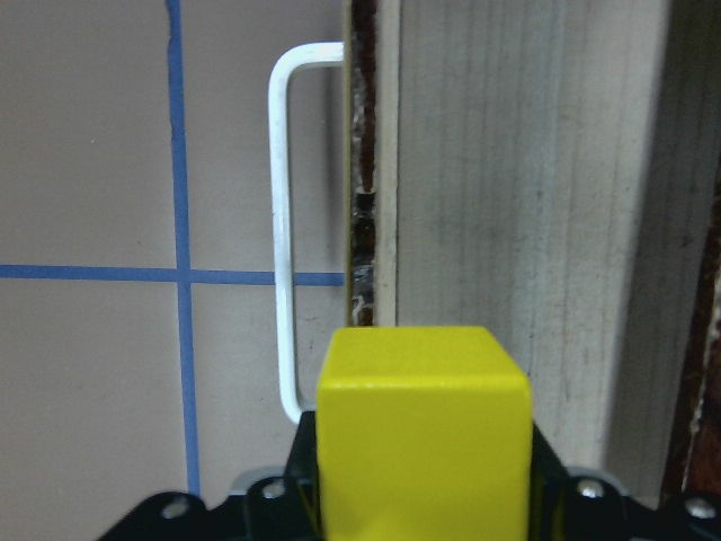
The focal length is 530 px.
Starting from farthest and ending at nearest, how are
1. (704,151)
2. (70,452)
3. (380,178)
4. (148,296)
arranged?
1. (70,452)
2. (148,296)
3. (704,151)
4. (380,178)

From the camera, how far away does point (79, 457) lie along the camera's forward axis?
1.411 ft

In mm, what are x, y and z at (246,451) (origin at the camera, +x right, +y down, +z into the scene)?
(-101, 149, 429)

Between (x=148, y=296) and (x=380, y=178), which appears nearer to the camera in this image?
(x=380, y=178)

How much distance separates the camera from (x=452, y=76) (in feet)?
0.837

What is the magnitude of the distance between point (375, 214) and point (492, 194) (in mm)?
82

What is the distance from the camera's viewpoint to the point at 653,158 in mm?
259

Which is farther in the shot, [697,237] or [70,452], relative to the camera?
[70,452]

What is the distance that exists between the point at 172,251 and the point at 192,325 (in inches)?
2.29

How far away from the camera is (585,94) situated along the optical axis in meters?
0.253

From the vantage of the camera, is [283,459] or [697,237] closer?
[697,237]

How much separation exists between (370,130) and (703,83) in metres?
0.174

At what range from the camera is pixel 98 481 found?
1.429 feet

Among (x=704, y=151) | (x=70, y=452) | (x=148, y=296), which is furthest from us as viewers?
(x=70, y=452)

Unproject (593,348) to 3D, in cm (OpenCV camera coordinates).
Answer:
(11.9, 4.2, 28.0)

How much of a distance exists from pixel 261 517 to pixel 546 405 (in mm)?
225

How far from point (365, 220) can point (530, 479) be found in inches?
4.63

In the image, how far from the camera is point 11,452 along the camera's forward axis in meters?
0.428

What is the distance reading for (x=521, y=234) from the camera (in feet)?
0.880

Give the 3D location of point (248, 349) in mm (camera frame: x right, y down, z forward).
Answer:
(-94, 63, 410)

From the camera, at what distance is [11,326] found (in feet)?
1.321

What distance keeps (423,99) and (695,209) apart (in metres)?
0.148

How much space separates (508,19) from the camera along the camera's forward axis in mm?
248
